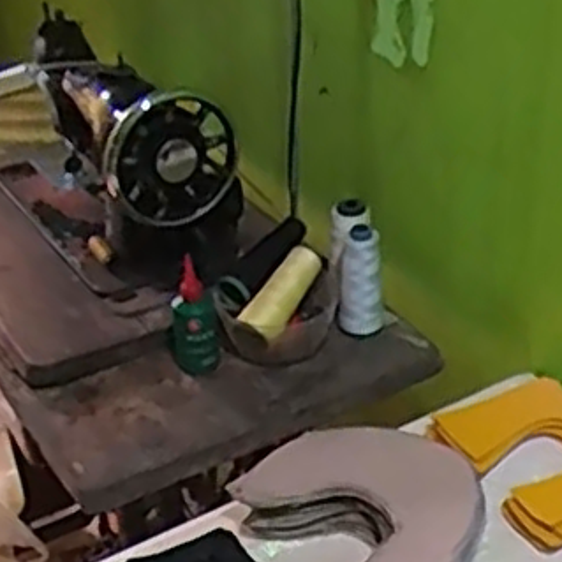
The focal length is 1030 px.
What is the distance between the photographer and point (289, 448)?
808 millimetres

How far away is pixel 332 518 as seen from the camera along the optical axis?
797mm

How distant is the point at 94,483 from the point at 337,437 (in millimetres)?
231

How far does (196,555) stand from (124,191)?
1.329 feet

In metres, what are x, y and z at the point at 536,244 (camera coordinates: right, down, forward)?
(0.223, -0.032, 0.903)

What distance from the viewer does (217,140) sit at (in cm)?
104.1

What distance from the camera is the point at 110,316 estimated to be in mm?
1074

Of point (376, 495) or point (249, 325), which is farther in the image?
point (249, 325)

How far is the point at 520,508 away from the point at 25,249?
659mm

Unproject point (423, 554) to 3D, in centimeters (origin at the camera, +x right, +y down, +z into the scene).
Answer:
(10.4, 19.9, 73.7)

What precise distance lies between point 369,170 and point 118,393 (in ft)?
1.155

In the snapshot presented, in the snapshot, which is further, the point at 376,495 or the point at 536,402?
the point at 536,402

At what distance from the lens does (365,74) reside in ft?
3.571

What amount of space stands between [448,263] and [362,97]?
20.9 centimetres

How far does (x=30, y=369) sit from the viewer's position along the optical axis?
3.335ft

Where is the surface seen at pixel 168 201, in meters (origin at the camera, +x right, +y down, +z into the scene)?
(-0.112, -0.078, 1.052)

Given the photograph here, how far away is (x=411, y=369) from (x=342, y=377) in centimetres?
7.0

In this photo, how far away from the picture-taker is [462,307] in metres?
1.014

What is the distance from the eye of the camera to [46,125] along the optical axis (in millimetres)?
1396

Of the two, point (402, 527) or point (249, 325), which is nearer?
point (402, 527)

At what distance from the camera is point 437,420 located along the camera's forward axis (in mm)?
899
